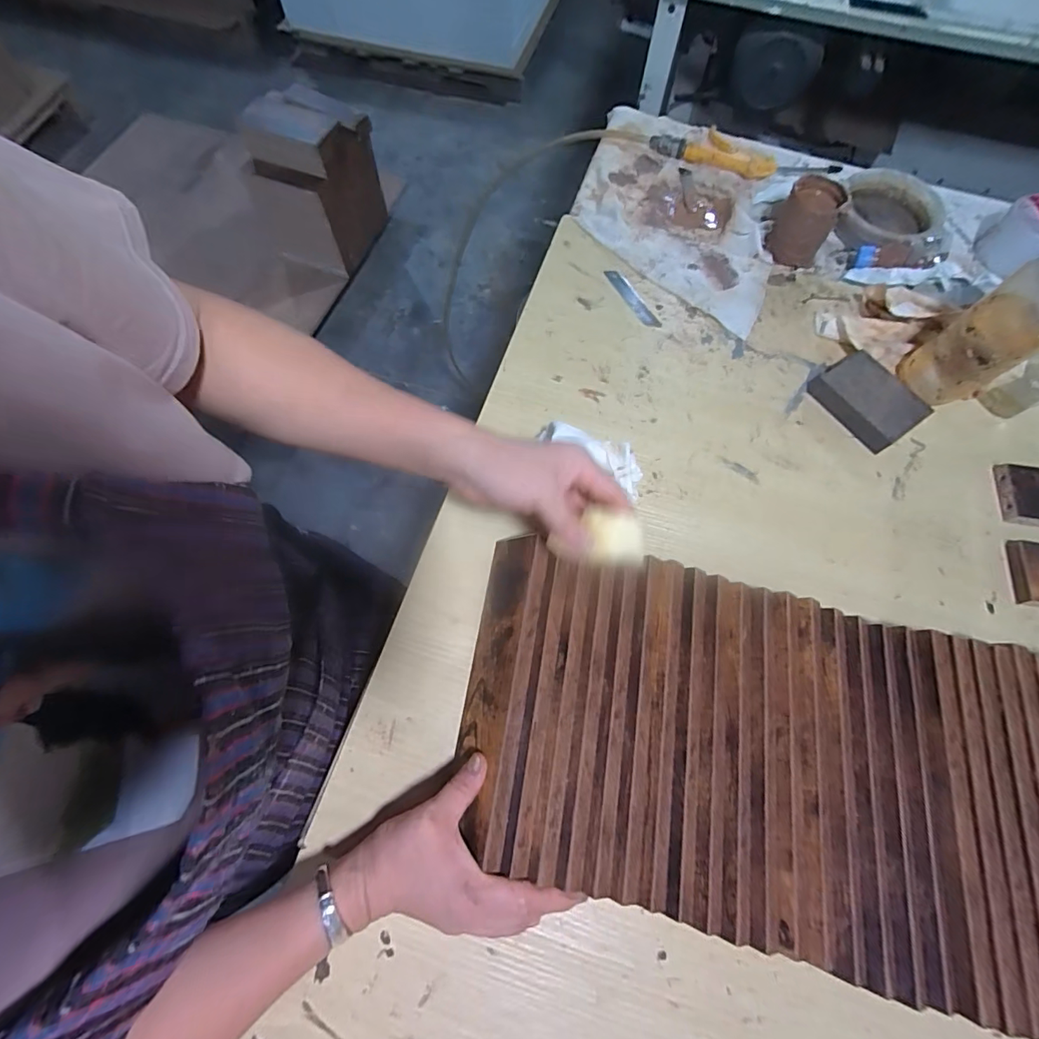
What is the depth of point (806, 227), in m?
0.543
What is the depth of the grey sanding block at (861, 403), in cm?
50.3
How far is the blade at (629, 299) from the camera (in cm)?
56.2
